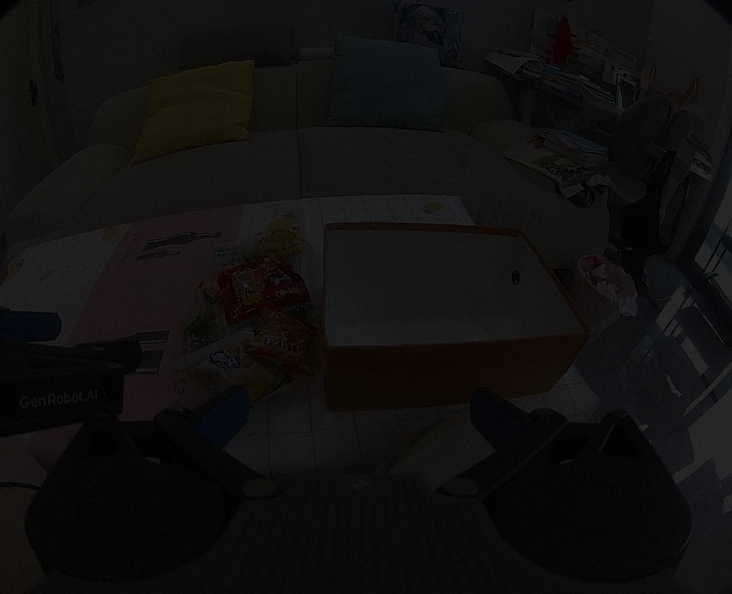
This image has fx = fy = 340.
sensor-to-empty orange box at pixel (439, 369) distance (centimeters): 34.0
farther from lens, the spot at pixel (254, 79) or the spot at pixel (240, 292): spot at pixel (254, 79)
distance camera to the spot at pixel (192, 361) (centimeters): 35.9
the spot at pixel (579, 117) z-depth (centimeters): 110.3
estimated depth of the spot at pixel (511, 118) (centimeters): 134.2
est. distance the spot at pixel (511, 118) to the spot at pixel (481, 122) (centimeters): 17.6
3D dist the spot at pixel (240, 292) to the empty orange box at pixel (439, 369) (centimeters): 29.2
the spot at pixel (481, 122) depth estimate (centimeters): 133.2
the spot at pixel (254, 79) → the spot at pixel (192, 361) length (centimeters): 125.9
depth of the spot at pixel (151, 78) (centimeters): 108.5
